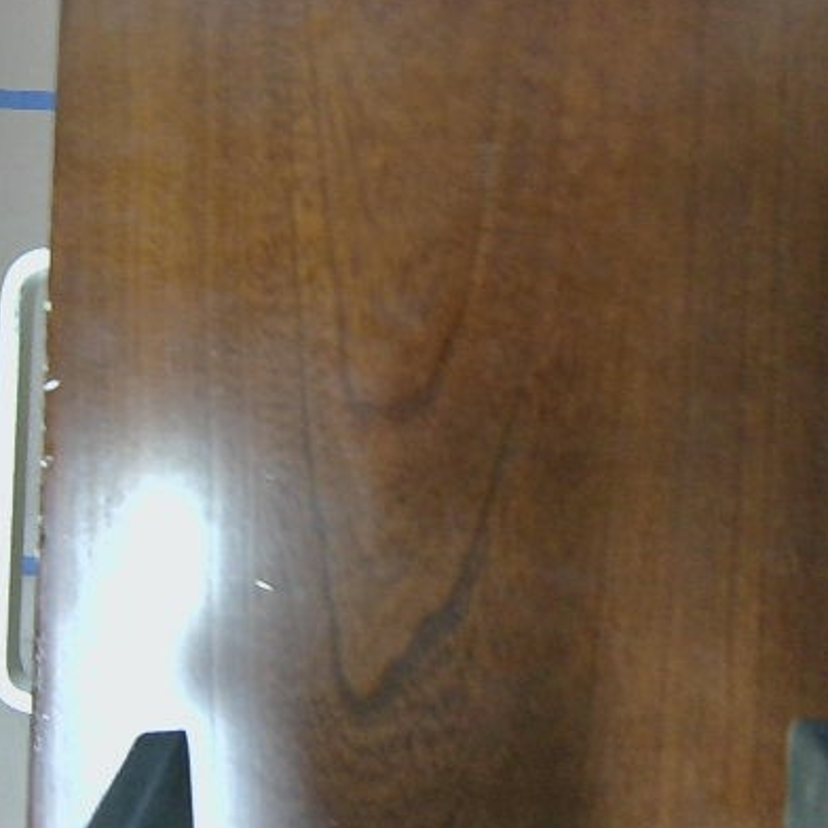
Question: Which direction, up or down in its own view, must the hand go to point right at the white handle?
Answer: Up

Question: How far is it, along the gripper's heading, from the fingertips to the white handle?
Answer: ~0.233 m

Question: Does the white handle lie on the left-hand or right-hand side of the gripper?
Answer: Left

